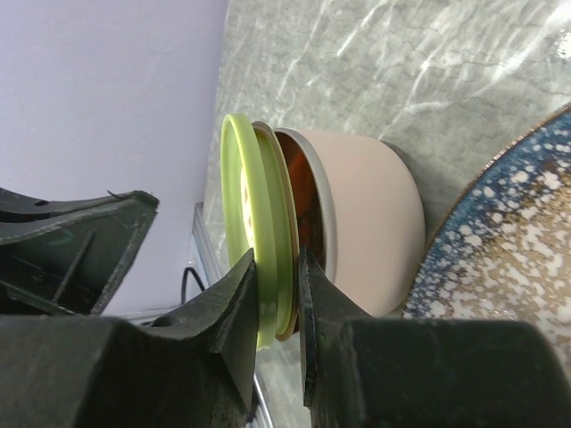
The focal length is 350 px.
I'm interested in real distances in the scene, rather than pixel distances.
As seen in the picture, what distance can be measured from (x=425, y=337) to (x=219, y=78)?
55.2cm

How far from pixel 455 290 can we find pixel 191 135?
1.741 feet

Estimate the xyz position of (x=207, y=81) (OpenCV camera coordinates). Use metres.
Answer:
(-0.133, -0.206, 0.551)

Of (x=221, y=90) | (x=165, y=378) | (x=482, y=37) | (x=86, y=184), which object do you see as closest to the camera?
(x=165, y=378)

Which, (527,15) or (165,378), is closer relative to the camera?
(165,378)

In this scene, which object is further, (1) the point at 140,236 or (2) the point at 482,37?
(1) the point at 140,236

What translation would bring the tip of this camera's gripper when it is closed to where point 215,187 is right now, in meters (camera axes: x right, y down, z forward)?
(-0.119, -0.058, 0.419)

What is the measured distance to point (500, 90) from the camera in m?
0.144

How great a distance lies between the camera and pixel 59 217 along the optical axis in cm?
19.0

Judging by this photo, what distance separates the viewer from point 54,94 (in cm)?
48.8

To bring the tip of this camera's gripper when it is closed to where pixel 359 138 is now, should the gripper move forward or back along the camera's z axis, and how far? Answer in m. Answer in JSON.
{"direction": "forward", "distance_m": 0.044}

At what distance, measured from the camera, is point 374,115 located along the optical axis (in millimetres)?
215

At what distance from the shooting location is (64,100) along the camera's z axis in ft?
1.630

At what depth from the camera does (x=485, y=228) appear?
0.445 ft

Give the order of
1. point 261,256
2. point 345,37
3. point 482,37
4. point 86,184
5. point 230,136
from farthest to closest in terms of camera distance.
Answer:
1. point 86,184
2. point 345,37
3. point 230,136
4. point 482,37
5. point 261,256

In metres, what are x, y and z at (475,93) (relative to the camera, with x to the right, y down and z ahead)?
(0.082, -0.053, 0.154)

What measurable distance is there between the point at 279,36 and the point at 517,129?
0.840ft

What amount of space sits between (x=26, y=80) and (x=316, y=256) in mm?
522

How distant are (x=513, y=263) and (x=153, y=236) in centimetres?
66.8

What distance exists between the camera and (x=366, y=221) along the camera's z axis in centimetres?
15.6

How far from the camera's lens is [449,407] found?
29 mm

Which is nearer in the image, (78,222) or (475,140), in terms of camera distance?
(475,140)

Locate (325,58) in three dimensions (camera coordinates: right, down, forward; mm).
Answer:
(25, -116, 263)

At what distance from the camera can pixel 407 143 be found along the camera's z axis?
192mm

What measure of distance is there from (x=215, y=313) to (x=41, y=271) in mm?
175

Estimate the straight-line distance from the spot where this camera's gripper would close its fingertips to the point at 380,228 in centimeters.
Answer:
4.8

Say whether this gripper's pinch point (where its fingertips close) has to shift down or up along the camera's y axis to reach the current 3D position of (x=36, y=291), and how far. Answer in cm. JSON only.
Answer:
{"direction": "down", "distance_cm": 2.6}
